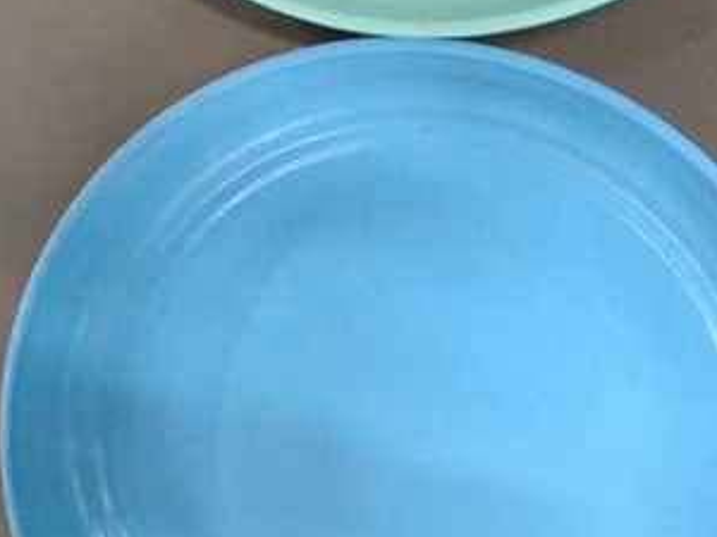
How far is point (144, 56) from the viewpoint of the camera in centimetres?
24.6

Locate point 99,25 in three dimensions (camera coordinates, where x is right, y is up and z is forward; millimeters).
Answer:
(-64, 61, 249)

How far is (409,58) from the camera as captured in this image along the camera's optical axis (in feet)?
0.66

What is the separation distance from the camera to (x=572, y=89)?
19.2cm

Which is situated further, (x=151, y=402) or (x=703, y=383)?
(x=151, y=402)

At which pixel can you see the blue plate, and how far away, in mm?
(87, 435), 240 mm

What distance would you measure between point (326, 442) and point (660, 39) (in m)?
0.13

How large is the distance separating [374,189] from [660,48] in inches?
2.96

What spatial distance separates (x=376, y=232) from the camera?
8.96 inches

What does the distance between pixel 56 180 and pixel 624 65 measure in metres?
0.15

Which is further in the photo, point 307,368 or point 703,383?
point 307,368

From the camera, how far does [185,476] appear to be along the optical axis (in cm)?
24.7

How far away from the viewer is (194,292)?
24.0 cm

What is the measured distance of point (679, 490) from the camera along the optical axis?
21.0cm

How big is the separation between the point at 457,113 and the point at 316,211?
0.141 ft

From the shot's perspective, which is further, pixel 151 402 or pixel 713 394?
pixel 151 402

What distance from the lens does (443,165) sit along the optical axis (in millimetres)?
219

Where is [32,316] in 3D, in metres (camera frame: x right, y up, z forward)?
(-0.075, -0.012, 0.229)
